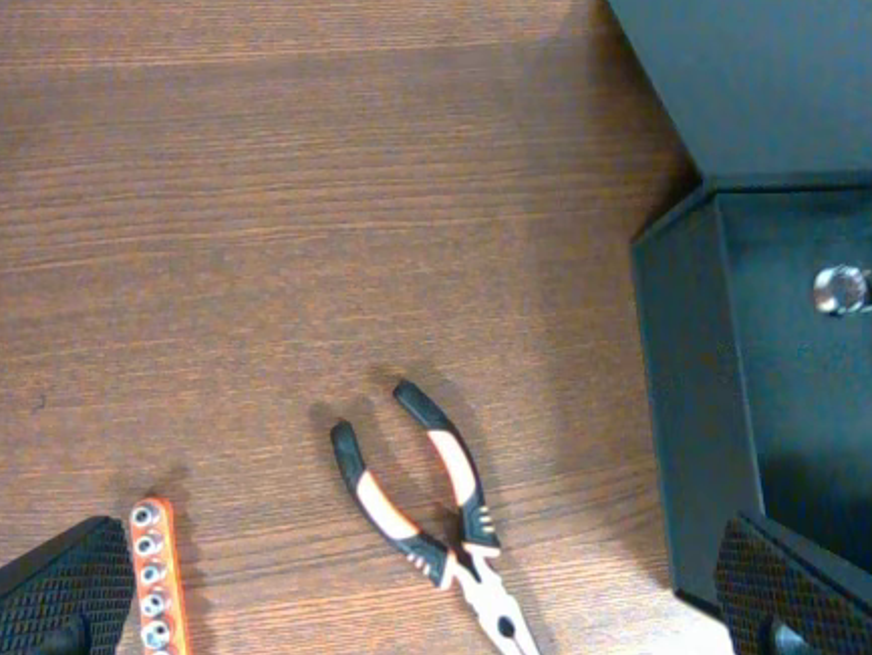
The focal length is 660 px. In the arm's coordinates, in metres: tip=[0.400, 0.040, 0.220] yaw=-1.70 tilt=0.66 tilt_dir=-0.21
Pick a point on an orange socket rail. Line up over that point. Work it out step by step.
Orange socket rail: at (166, 637)
Going straight down, the gripper lands at: (396, 480)
Error right in the picture ≈ -0.100 m
Error up in the picture ≈ -0.067 m
Picture right, in the arm's axes = (cos(yaw), sin(yaw)) = (cos(-1.70), sin(-1.70)) = (-0.129, -0.992)
Picture up, in the arm's axes = (-sin(yaw), cos(yaw)) = (0.992, -0.129)
Move = error right × picture right + error up × picture up = -0.100 × (-0.129, -0.992) + (-0.067) × (0.992, -0.129) = (-0.054, 0.108) m
Goal = tip + move = (0.400, 0.040) + (-0.054, 0.108) = (0.346, 0.148) m
Length of the move = √((-0.054)² + 0.108²) = 0.121 m
Lined up before the move (within 0.02 m)? 0.121 ≥ 0.02, so no
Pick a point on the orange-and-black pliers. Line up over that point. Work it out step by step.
Orange-and-black pliers: at (448, 561)
Going straight down, the gripper lands at: (396, 480)
Error right in the picture ≈ 0.025 m
Error up in the picture ≈ -0.035 m
Picture right, in the arm's axes = (cos(yaw), sin(yaw)) = (cos(-1.70), sin(-1.70)) = (-0.129, -0.992)
Picture up, in the arm's axes = (-sin(yaw), cos(yaw)) = (0.992, -0.129)
Move = error right × picture right + error up × picture up = 0.025 × (-0.129, -0.992) + (-0.035) × (0.992, -0.129) = (-0.038, -0.020) m
Goal = tip + move = (0.400, 0.040) + (-0.038, -0.020) = (0.362, 0.020) m
Length of the move = √((-0.038)² + (-0.020)²) = 0.043 m
Lined up before the move (within 0.02 m)? 0.043 ≥ 0.02, so no
